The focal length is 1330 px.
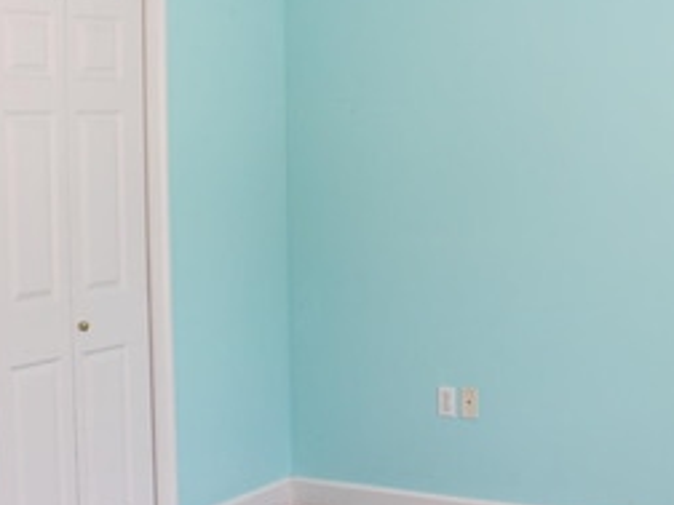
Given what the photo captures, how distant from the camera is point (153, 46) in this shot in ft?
14.2

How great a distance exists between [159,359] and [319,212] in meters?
0.82

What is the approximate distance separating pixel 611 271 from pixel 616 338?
0.72 feet

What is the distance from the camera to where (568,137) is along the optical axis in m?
4.33

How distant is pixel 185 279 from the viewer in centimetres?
453

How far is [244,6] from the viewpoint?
470 cm

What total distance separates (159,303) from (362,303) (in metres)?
0.77

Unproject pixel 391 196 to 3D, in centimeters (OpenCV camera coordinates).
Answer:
(19, -20, 471)

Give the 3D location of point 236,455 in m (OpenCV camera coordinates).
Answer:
(-0.34, 0.71, 4.79)

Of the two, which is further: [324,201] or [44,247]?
[324,201]

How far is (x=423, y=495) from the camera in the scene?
475 centimetres

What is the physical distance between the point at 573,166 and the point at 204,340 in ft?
4.51

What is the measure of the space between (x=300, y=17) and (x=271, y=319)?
1098 mm

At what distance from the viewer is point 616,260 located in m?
4.28

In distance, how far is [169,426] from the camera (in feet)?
14.7

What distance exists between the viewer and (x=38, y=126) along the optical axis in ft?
13.2

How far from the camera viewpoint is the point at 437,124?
4.59m

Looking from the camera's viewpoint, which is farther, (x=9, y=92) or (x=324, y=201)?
(x=324, y=201)

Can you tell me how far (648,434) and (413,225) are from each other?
3.55 feet

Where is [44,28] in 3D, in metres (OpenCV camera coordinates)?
(-0.85, -0.66, 4.02)
